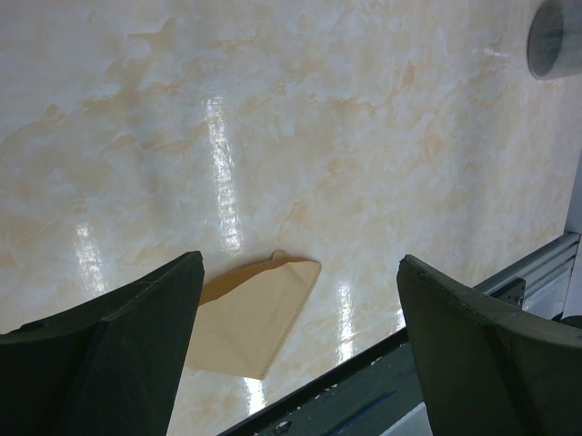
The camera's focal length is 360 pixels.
| the flat filter distance along gripper axis | 0.035 metres |
| the flat filter sideways correction | 0.037 metres left |
